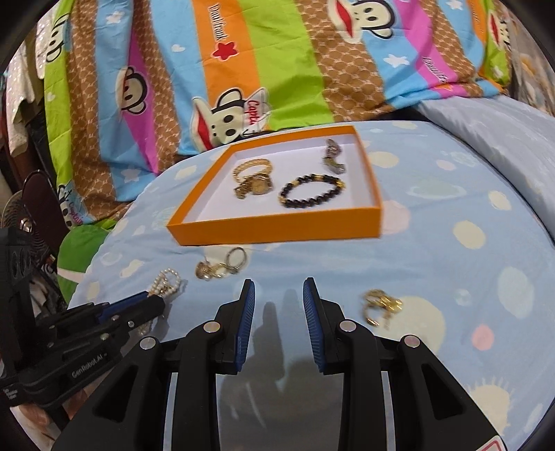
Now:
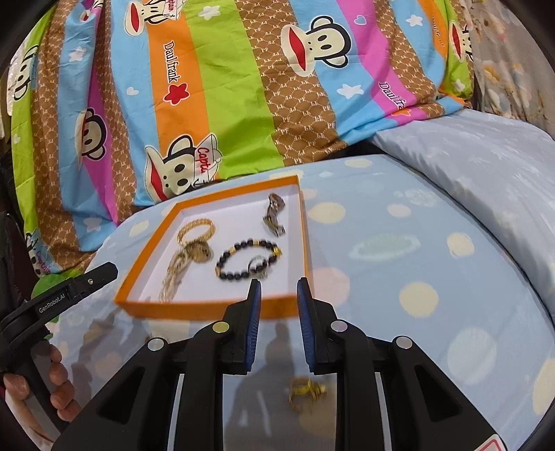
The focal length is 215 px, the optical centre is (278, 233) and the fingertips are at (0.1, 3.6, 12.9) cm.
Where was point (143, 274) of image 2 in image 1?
[198, 203]
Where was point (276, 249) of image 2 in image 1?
[340, 182]
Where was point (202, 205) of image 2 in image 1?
[257, 148]
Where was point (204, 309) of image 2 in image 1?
[272, 225]
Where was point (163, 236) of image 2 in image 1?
[217, 173]
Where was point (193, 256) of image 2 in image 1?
[251, 188]
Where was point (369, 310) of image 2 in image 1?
[429, 236]
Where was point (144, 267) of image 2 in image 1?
[199, 198]
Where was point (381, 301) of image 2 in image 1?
[438, 231]
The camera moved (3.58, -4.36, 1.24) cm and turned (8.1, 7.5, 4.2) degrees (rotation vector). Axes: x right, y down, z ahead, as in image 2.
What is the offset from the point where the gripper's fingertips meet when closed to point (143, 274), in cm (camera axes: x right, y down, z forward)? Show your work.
In image 1: (198, 203)
Lens distortion: too large to triangulate
Depth by eye ≈ 23.0 cm
Right of the camera ≈ -17.2 cm
Down from the camera ≈ 5.3 cm
Offset = (right, down, depth) − fingertips = (-17.2, 5.3, 23.0) − (0.1, 3.6, 12.9) = (-17.3, 1.7, 10.1) cm
Between the fingers? no
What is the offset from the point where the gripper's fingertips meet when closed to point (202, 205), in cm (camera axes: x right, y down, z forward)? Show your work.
In image 1: (257, 148)
Lens distortion: too large to triangulate
Depth by eye ≈ 33.4 cm
Right of the camera ≈ -12.6 cm
Down from the camera ≈ -4.6 cm
Offset = (right, down, depth) − fingertips = (-12.6, -4.6, 33.4) − (0.1, 3.6, 12.9) = (-12.7, -8.2, 20.5) cm
Between the fingers? no
